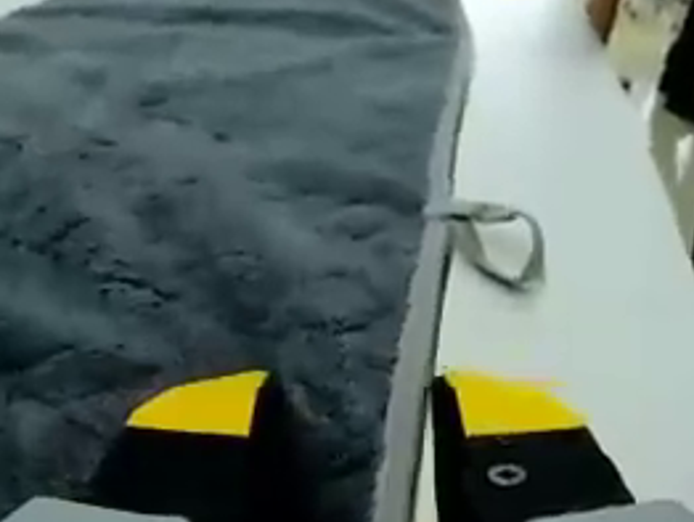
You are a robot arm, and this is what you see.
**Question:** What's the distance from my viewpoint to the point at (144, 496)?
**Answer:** 0.080 m

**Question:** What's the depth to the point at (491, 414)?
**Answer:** 0.102 m

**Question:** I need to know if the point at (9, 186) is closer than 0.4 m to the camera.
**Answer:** Yes

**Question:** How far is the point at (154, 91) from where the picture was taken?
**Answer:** 0.242 m

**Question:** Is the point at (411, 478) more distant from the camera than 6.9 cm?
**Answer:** Yes

